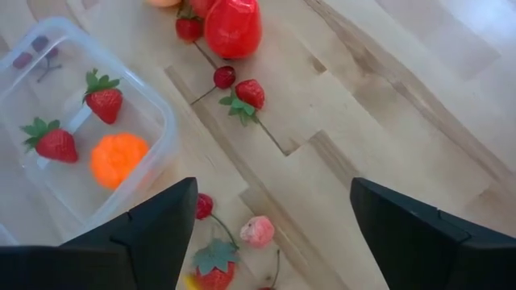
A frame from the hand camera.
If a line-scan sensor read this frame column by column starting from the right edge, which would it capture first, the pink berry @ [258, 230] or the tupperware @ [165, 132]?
the pink berry
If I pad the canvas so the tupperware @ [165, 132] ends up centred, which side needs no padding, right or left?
right
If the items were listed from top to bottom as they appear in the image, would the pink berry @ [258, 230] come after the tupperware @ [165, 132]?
yes
